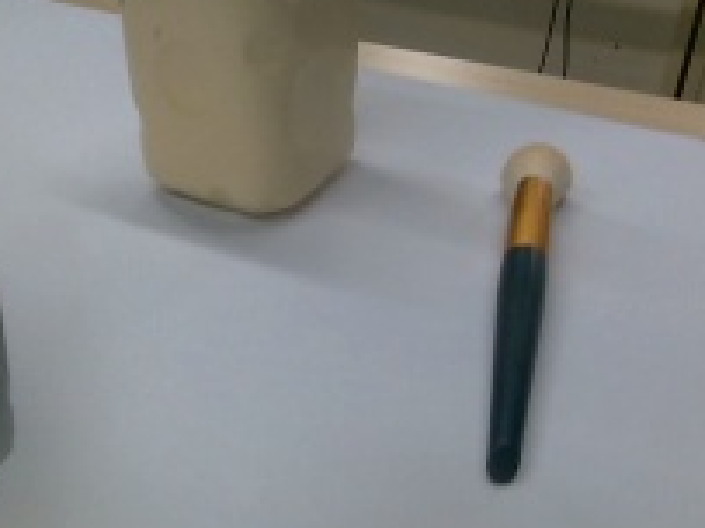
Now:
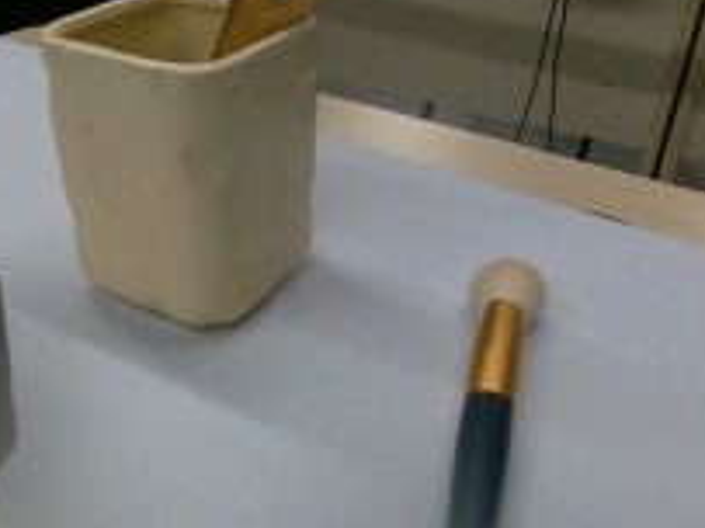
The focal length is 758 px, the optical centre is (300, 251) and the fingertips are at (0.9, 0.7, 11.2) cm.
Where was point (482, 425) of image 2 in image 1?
[521, 274]
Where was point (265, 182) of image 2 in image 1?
[317, 76]
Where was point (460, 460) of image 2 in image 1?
[501, 309]
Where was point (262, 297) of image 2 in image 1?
[312, 190]
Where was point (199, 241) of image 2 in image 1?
[260, 128]
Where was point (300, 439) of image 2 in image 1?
[356, 296]
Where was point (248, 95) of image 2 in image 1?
out of view
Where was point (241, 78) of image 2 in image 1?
out of view
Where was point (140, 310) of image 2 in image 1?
[202, 205]
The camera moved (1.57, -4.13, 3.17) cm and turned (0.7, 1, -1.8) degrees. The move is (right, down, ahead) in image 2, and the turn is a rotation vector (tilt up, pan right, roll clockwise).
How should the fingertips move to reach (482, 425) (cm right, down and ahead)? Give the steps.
Match in image 1: (521, 274)
Lens distortion: small
Corrected for the turn = (521, 274) rotated by (-0.7, -1, 1.8) degrees = (506, 290)
Shift in y = 290 - 425 = -135 px
Pixels from centre = 290 - 251 = 39 px
Depth = (focal length × move down - pixels from centre × move ahead) / shift = (758 × (-4.13) - 39 × 3.17) / (-135) = (-3130.54 - 123.63) / (-135) = -3254.17 / (-135) = 24.1 cm
Right of the camera = (x - centre x) × depth / focal length = (482 - 300) × 24.1 / 758 = 5.8 cm
Down from the camera = (y - centre y) × depth / focal length = (425 - 251) × 24.1 / 758 = 5.5 cm
Offset = (right, down, depth) - fingertips = (5.8, 5.5, 24.1) - (0.9, 0.7, 11.2) = (4.9, 4.8, 12.9) cm
Would closing now pinch that exact spot? no
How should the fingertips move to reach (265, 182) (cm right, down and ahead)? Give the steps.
Match in image 1: (317, 76)
Lens distortion: small
Corrected for the turn = (317, 76) rotated by (-0.7, -1, 1.8) degrees = (309, 86)
Shift in y = 86 - 182 = -96 px
Pixels from centre = 86 - 251 = -165 px
Depth = (focal length × move down - pixels from centre × move ahead) / shift = (758 × (-4.13) - (-165) × 3.17) / (-96) = (-3130.54 - (-523.05)) / (-96) = -2607.49 / (-96) = 27.2 cm
Right of the camera = (x - centre x) × depth / focal length = (265 - 300) × 27.2 / 758 = -1.3 cm
Down from the camera = (y - centre y) × depth / focal length = (182 - 251) × 27.2 / 758 = -2.5 cm
Offset = (right, down, depth) - fingertips = (-1.3, -2.5, 27.2) - (0.9, 0.7, 11.2) = (-2.2, -3.2, 16.0) cm
Would closing now pinch that exact spot? no
